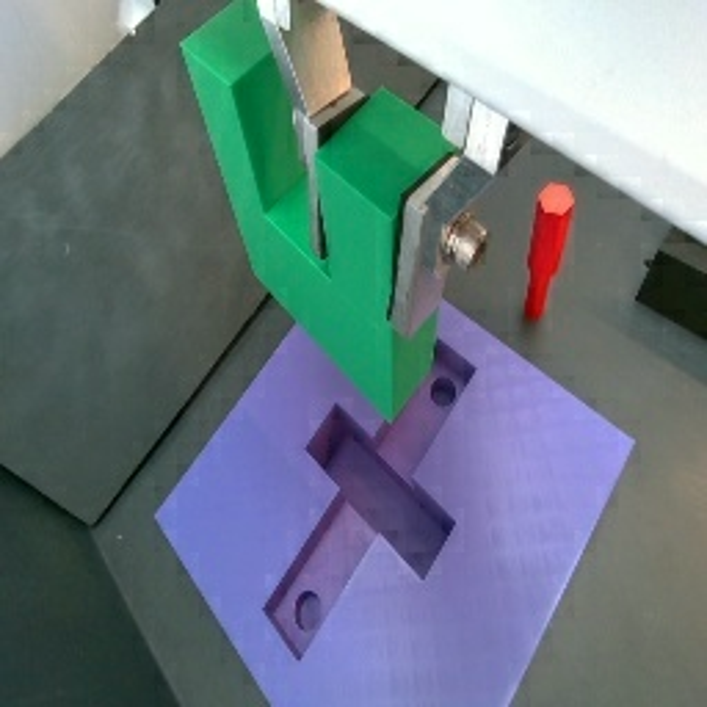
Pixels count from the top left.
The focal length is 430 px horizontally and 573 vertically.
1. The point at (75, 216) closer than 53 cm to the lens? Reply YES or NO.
YES
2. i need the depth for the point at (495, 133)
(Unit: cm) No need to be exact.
10 cm
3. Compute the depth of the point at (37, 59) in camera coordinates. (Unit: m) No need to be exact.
0.68 m
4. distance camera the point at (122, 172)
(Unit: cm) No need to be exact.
37 cm
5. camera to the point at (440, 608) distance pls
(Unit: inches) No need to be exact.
10 in
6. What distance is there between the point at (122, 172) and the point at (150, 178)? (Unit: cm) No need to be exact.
2 cm
